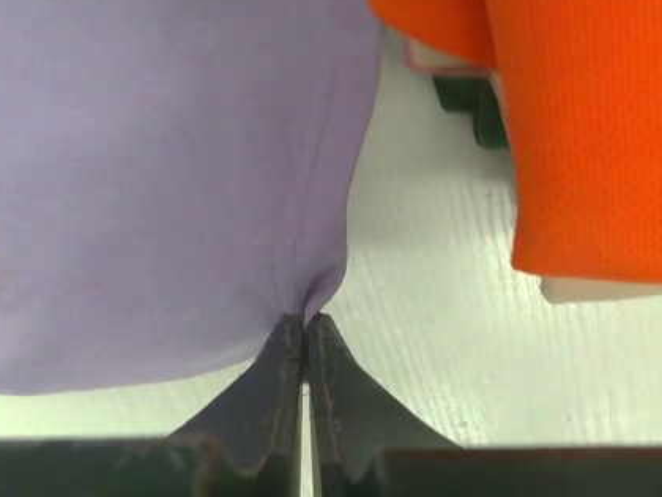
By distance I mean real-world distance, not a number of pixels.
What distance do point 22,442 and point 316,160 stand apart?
0.493 ft

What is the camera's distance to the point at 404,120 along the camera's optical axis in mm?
175

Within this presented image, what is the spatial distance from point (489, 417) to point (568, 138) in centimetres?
13.4

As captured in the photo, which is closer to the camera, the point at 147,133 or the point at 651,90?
the point at 651,90

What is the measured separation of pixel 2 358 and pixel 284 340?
0.136 metres

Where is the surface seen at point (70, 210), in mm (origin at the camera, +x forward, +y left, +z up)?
(190, 82, 12)

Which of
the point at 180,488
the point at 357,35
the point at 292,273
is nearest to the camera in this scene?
the point at 180,488

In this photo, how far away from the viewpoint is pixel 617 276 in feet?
0.351

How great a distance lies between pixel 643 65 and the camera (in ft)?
0.290

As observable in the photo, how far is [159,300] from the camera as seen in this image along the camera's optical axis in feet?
0.646

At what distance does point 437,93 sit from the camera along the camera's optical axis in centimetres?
17.1

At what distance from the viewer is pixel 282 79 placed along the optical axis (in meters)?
0.171

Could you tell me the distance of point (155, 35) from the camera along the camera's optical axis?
0.559ft

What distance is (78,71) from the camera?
0.176 metres

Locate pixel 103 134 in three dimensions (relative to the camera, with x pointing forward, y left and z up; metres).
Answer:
(0.181, 0.068, 0.034)

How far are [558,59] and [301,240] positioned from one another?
109 mm

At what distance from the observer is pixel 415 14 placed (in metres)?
0.111

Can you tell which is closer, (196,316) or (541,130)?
(541,130)

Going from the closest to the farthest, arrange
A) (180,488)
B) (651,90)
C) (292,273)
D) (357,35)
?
(180,488) → (651,90) → (357,35) → (292,273)

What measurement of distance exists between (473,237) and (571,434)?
0.254 feet

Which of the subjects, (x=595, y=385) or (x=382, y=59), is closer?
(x=382, y=59)

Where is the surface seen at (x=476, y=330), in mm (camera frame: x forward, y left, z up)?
(195, -46, -26)

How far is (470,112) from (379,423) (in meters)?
0.114
